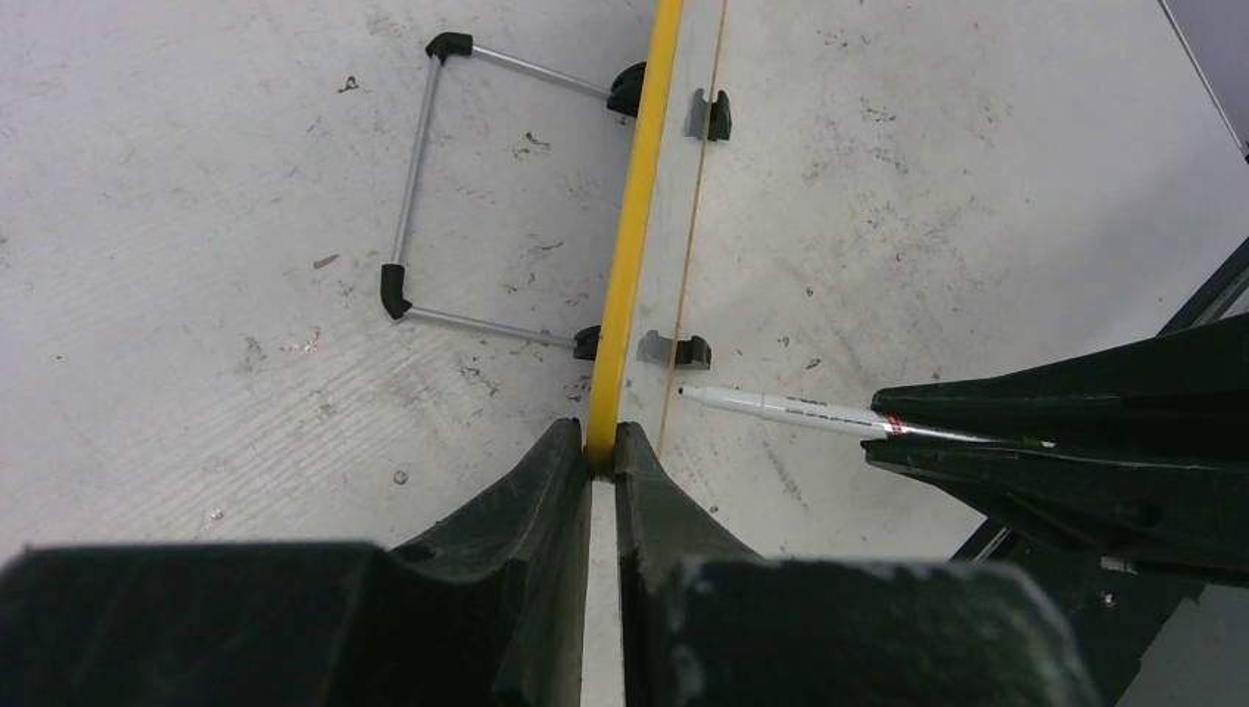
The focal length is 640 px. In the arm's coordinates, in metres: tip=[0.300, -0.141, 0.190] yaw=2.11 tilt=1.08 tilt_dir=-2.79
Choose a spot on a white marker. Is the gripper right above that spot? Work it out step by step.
White marker: at (796, 411)
Where the gripper would land: (489, 449)
Offset right in the image: about 0.090 m
Offset up in the image: about 0.012 m
Image right, in the arm's axes = (cos(yaw), sin(yaw)) = (cos(2.11), sin(2.11)) = (-0.513, 0.858)
Image up, in the arm's axes = (-sin(yaw), cos(yaw)) = (-0.858, -0.513)
Move = offset right * image right + offset up * image up = 0.090 * (-0.513, 0.858) + 0.012 * (-0.858, -0.513) = (-0.056, 0.071) m
New position = tip + move = (0.300, -0.141) + (-0.056, 0.071) = (0.244, -0.070) m
Length of the move = sqrt((-0.056)^2 + 0.071^2) = 0.090 m
Lined up (within 0.02 m)? 0.090 >= 0.02, so no
